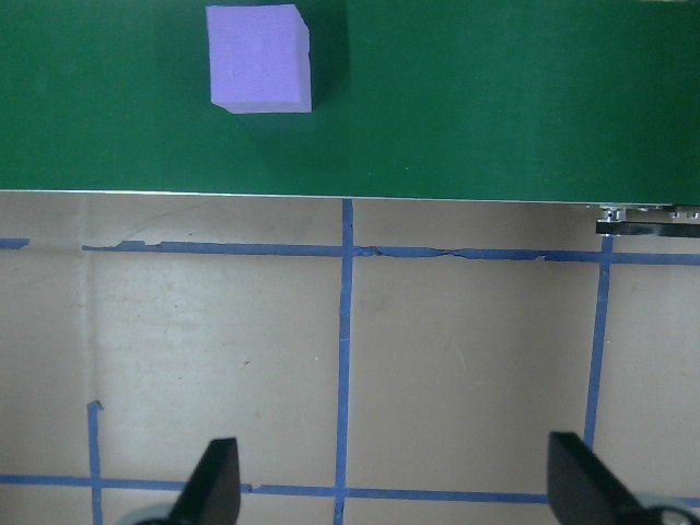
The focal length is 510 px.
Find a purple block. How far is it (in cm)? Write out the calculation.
Position in the image: (258, 44)
Opposite edges: (210, 60), (307, 57)
Size in the image = √((307 - 210)² + (60 - 57)²) = 97 px
Physical size ≈ 6.6 cm
Depth = focal length × physical size / size in the image = 510 × 6.6 / 97 = 34.7 cm
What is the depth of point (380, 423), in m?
0.499
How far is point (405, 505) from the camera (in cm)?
51.0
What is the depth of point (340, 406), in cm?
49.8
